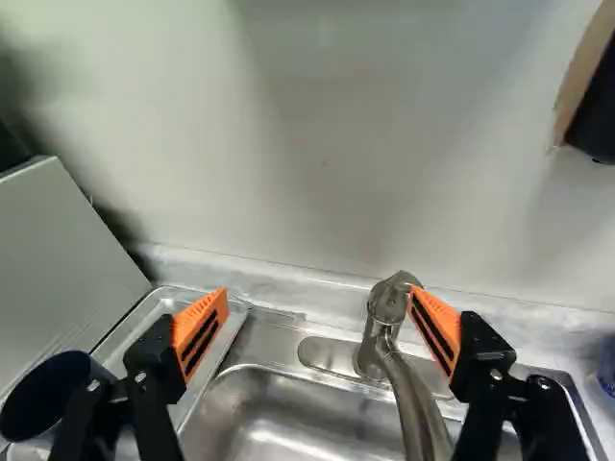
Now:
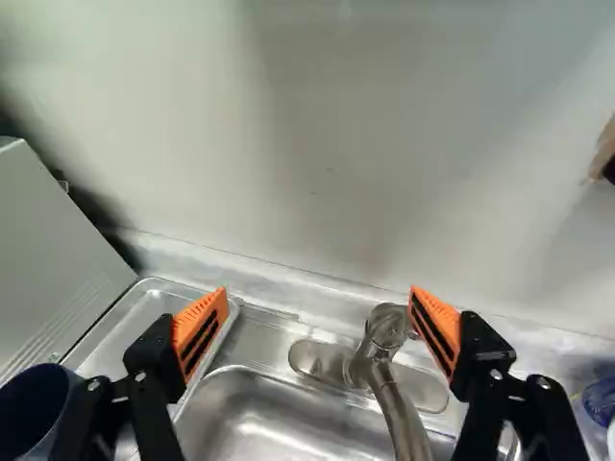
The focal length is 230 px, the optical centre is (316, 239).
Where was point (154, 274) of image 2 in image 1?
[168, 283]
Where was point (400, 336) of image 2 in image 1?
[399, 308]
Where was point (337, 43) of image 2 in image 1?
[321, 56]
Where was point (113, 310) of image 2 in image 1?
[128, 319]
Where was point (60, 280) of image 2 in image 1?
[83, 286]
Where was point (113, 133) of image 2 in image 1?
[135, 151]
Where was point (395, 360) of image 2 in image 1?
[403, 351]
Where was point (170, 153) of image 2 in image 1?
[184, 164]
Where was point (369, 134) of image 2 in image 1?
[355, 130]
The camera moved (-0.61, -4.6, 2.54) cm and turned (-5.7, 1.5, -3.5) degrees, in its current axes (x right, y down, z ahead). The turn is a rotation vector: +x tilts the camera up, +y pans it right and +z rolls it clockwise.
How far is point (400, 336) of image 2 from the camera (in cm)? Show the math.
In image 1: (399, 308)
Lens distortion: small
Corrected for the turn = (399, 308) rotated by (5.7, -1.5, 3.5) degrees = (387, 288)
Parallax in y = 288 − 336 = -48 px
Pixels from centre = 288 − 239 = 49 px
Depth = (focal length × move down − pixels from centre × move ahead) ÷ parallax = (230 × (-4.6) − 49 × 2.54) ÷ (-48) = (-1058 − 124.46) ÷ (-48) = -1182.46 ÷ (-48) = 24.6 cm
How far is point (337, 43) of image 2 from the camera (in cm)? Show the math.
In image 1: (321, 56)
Lens distortion: small
Corrected for the turn = (321, 56) rotated by (5.7, -1.5, 3.5) degrees = (328, 16)
Parallax in y = 16 − 43 = -27 px
Pixels from centre = 16 − 239 = -223 px
Depth = (focal length × move down − pixels from centre × move ahead) ÷ parallax = (230 × (-4.6) − (-223) × 2.54) ÷ (-27) = (-1058 − (-566.42)) ÷ (-27) = -491.58 ÷ (-27) = 18.2 cm
